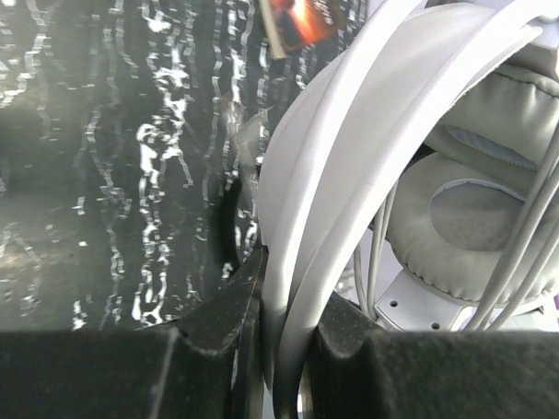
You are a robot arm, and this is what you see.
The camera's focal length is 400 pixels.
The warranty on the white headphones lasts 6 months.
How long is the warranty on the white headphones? 6 months
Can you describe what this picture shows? A dark gripper is at a curved white band beside grey padded ear cushions, over a black surface with white marble-like veins.
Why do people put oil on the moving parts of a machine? Oil reduces friction so the parts move smoothly and wear down more slowly.
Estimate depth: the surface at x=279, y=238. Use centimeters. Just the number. 9.0
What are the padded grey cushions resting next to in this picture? They are next to the large curved white band.
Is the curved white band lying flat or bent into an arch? Bent into an arch
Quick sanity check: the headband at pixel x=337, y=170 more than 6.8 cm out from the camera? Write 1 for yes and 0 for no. 1
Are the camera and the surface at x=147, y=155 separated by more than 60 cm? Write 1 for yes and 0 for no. 0
